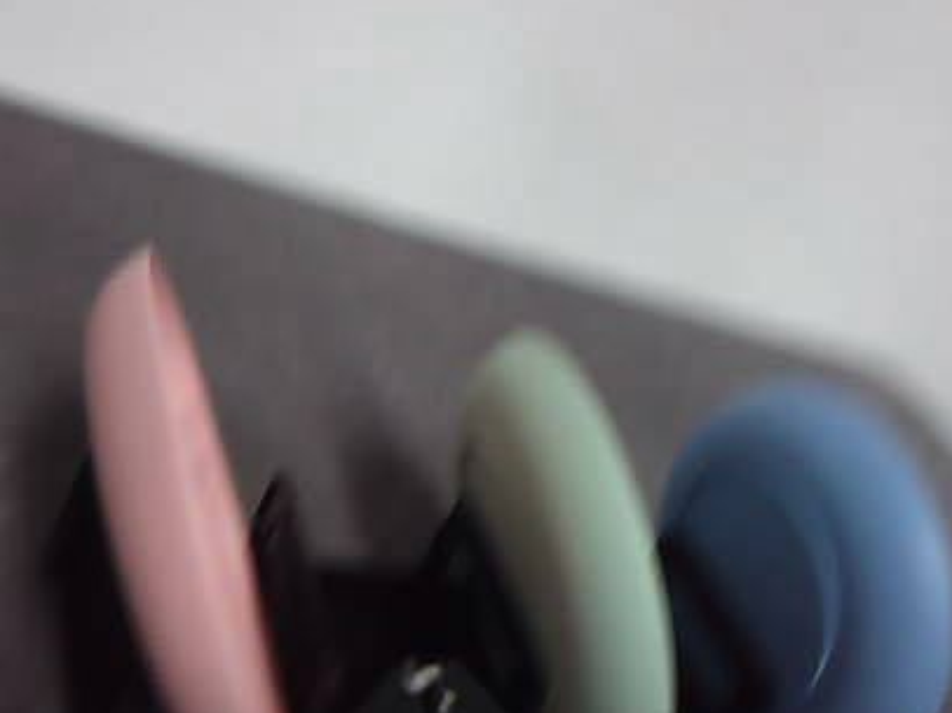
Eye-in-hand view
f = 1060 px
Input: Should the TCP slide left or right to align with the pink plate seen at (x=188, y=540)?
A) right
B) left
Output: B)
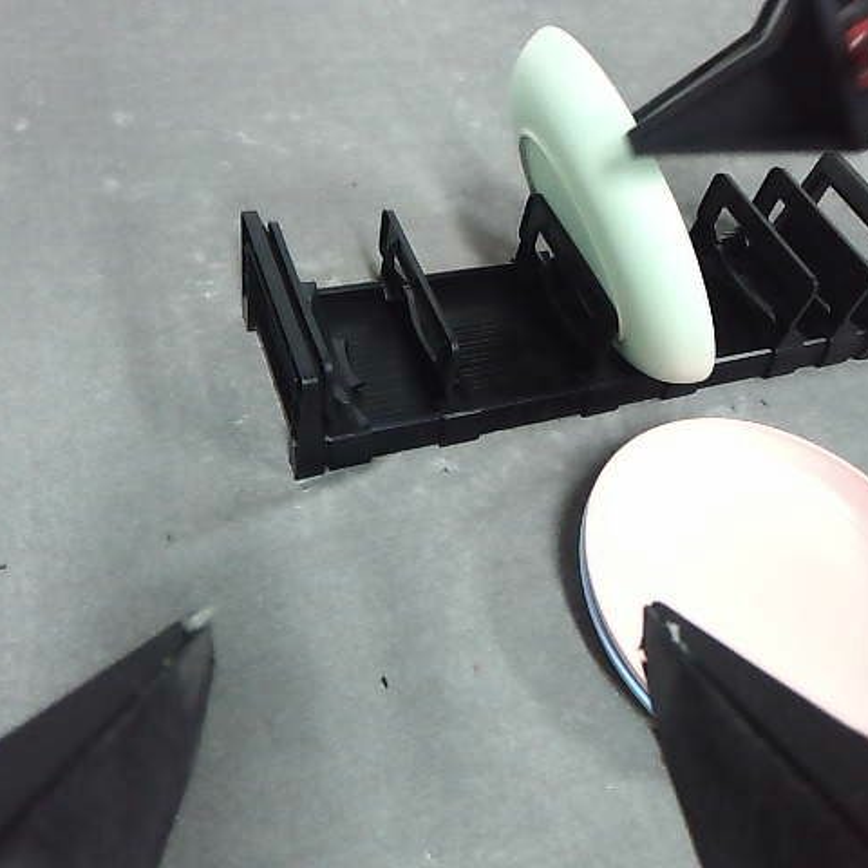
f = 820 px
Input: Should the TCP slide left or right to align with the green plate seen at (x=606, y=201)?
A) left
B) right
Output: B)
